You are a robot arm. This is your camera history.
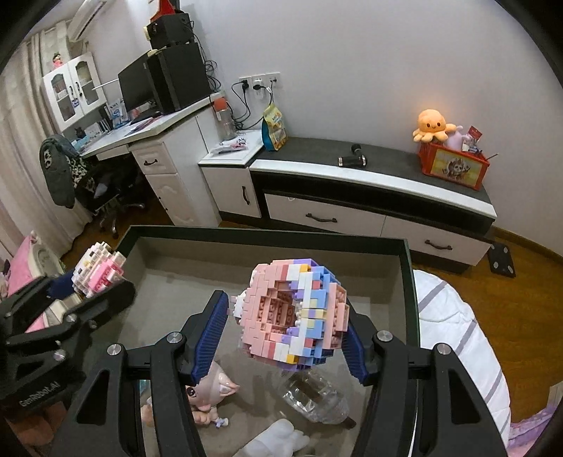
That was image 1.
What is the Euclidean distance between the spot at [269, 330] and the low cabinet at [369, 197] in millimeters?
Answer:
Just about 852 mm.
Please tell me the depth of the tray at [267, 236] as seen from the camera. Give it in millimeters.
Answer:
I'd estimate 177 mm.
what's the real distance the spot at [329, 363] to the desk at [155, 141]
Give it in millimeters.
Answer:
My estimate is 1046 mm.
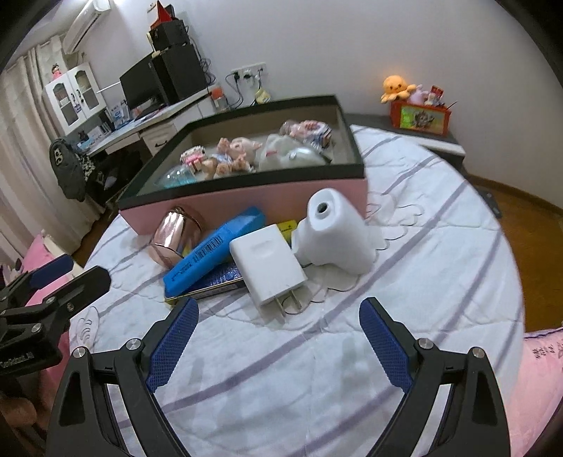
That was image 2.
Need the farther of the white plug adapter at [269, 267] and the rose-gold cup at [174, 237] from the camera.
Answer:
I think the rose-gold cup.
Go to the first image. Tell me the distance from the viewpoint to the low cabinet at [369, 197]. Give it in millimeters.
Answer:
Its depth is about 819 mm.
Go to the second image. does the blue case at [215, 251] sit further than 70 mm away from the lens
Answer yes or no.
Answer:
Yes
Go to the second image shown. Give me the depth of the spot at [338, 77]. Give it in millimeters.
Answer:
About 961 mm from the camera.
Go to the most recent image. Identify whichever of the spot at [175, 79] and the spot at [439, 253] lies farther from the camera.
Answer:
The spot at [175, 79], I'd say.
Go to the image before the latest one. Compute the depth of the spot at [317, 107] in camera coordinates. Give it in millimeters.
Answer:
956 mm or so.
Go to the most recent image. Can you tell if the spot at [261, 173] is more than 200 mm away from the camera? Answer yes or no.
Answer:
No
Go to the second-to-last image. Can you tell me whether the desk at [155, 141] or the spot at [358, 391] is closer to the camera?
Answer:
It's the spot at [358, 391].
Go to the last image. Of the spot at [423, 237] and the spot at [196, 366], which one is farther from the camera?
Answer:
The spot at [423, 237], by depth.
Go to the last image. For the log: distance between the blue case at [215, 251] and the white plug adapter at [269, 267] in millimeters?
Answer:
About 48 mm.
